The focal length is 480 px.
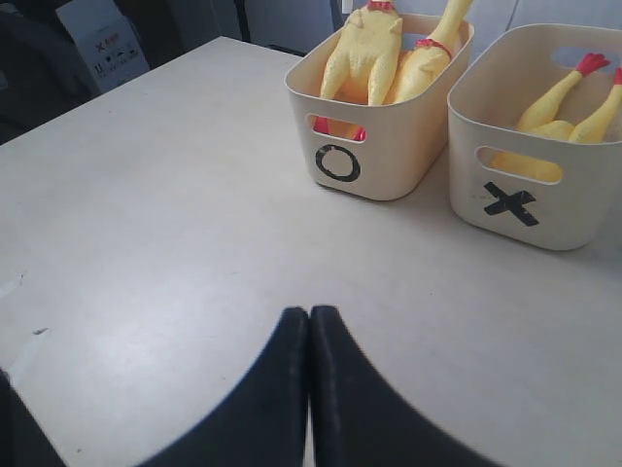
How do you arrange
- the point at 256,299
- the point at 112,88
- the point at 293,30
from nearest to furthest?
the point at 256,299, the point at 293,30, the point at 112,88

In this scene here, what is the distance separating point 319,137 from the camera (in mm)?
558

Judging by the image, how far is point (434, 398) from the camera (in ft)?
1.34

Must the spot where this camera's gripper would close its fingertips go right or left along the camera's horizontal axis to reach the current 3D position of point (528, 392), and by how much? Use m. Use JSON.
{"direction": "right", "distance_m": 0.182}

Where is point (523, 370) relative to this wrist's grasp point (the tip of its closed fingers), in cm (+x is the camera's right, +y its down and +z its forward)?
(18.4, 10.2, 29.5)

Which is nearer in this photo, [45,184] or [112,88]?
[45,184]

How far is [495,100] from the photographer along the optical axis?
0.60 meters

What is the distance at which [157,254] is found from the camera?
593 millimetres

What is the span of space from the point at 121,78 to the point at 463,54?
1.45 metres

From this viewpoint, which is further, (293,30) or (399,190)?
(293,30)

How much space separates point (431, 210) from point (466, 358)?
199 millimetres

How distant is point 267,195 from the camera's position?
0.65 meters

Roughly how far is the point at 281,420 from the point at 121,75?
1833 mm

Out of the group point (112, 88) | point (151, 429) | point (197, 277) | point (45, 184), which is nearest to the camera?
point (151, 429)

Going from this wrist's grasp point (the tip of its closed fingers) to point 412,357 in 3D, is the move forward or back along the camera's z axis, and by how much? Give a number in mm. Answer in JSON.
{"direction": "forward", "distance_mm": 319}

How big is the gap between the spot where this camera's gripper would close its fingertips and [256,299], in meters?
0.41

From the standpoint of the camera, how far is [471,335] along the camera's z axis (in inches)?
17.59

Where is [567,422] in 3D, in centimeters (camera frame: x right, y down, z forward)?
(20.2, 16.3, 37.9)

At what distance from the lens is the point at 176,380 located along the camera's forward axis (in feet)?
1.50

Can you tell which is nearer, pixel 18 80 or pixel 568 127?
pixel 568 127

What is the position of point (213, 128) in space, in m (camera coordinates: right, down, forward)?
(-0.161, -0.142, 0.802)

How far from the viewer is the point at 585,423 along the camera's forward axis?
0.38 metres

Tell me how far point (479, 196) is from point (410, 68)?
19.9cm

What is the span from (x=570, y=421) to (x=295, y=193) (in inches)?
15.50

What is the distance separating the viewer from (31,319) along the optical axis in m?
0.54

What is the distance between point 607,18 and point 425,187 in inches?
14.70

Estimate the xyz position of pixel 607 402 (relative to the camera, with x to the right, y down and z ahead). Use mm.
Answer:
(238, 150, 385)
